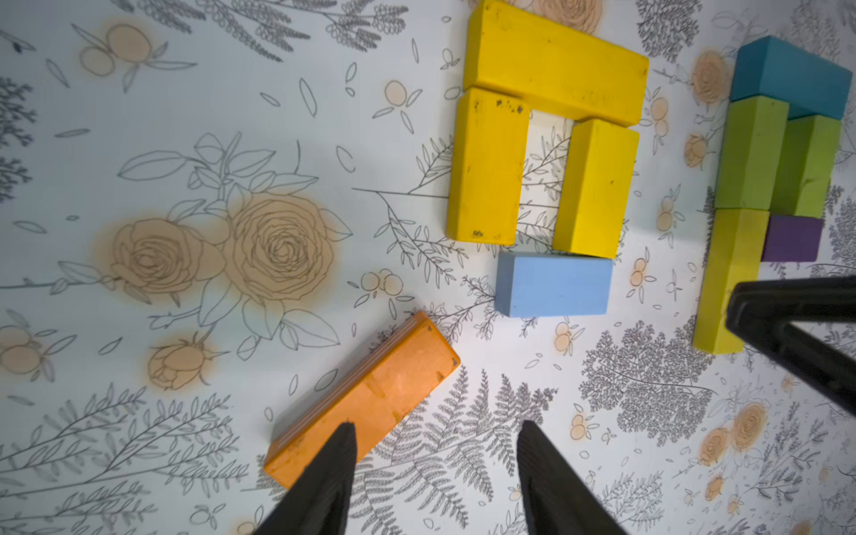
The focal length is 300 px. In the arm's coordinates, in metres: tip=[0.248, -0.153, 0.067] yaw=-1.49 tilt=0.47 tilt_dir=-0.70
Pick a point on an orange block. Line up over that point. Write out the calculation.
Orange block: pixel (370, 393)
Going straight down, the gripper lands at: (402, 376)
Error right in the picture ≈ -0.013 m
Error up in the picture ≈ -0.005 m
Picture right, in the arm's axes = (cos(yaw), sin(yaw)) = (cos(-1.49), sin(-1.49)) = (0.081, -0.997)
Picture up, in the arm's axes = (-sin(yaw), cos(yaw)) = (0.997, 0.081)
Move = error right × picture right + error up × picture up = -0.013 × (0.081, -0.997) + (-0.005) × (0.997, 0.081) = (-0.006, 0.013) m
Goal = tip + move = (0.248, -0.153) + (-0.006, 0.013) = (0.242, -0.140) m
Length of the move = √((-0.006)² + 0.013²) = 0.014 m
Lined up before the move (within 0.02 m)? 0.014 < 0.02, so yes
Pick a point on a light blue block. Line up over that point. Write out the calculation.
Light blue block: pixel (553, 286)
Going straight down, the gripper lands at: (402, 376)
Error right in the picture ≈ 0.077 m
Error up in the picture ≈ 0.033 m
Picture right, in the arm's axes = (cos(yaw), sin(yaw)) = (cos(-1.49), sin(-1.49)) = (0.081, -0.997)
Picture up, in the arm's axes = (-sin(yaw), cos(yaw)) = (0.997, 0.081)
Move = error right × picture right + error up × picture up = 0.077 × (0.081, -0.997) + 0.033 × (0.997, 0.081) = (0.039, -0.074) m
Goal = tip + move = (0.248, -0.153) + (0.039, -0.074) = (0.287, -0.227) m
Length of the move = √(0.039² + (-0.074)²) = 0.084 m
Lined up before the move (within 0.02 m)? 0.084 ≥ 0.02, so no
